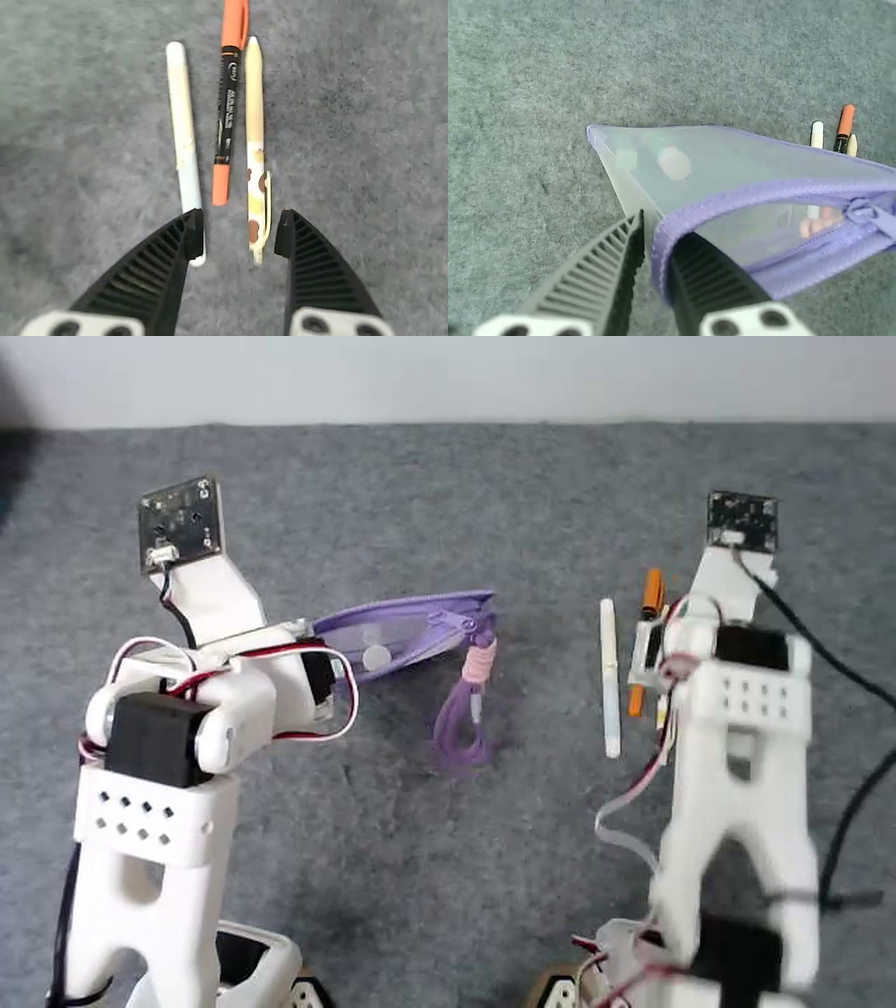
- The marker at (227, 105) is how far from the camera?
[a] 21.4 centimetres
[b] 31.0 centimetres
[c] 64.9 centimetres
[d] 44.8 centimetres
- [a]
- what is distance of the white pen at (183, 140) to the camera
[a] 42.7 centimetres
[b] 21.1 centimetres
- [b]
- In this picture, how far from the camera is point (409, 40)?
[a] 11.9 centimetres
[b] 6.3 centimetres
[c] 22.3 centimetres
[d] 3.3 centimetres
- [c]
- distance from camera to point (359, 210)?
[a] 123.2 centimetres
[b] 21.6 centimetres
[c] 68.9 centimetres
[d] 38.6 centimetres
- [b]
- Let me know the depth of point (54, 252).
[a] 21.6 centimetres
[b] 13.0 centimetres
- [a]
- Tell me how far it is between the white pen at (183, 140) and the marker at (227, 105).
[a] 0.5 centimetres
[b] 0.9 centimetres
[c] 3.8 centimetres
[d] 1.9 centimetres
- [c]
